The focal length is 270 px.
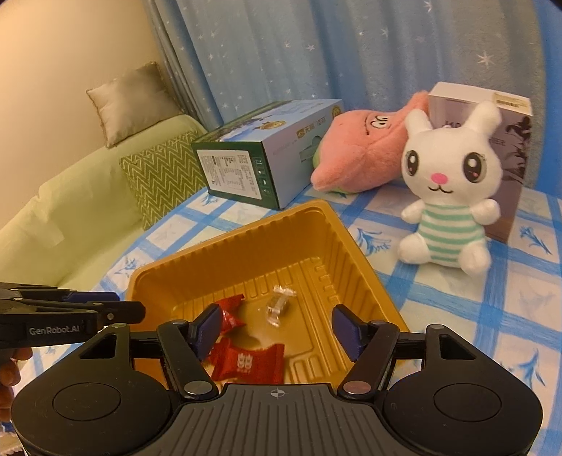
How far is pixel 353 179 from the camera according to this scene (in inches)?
15.58

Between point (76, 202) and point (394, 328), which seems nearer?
point (394, 328)

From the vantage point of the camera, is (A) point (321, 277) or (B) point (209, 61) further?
(B) point (209, 61)

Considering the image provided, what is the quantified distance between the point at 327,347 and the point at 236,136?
361 millimetres

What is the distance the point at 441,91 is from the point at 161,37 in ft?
4.755

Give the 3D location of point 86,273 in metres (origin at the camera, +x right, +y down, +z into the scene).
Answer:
(-0.999, 0.219, 1.114)

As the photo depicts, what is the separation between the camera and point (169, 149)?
1134 mm

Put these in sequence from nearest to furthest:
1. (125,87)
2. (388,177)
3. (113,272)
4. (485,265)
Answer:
(485,265)
(388,177)
(113,272)
(125,87)

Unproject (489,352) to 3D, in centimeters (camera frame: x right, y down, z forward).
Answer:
(20.6, 11.7, 18.5)

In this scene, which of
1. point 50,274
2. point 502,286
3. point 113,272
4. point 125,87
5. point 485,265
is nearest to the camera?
point 485,265

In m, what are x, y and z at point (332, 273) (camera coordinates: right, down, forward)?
(0.059, 0.053, 0.308)

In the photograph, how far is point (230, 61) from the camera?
97.8 centimetres

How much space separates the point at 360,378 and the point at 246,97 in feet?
3.792

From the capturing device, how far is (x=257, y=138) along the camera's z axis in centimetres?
40.6

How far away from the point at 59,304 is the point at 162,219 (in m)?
0.449

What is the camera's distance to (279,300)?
0.294m

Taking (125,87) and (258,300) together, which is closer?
(258,300)

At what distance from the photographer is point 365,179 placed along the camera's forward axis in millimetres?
400

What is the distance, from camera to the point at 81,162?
1064mm

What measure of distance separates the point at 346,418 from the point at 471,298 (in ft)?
0.915

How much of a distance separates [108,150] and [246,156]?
108.7 centimetres

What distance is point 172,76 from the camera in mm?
1274

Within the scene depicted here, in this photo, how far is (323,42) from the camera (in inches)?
23.30
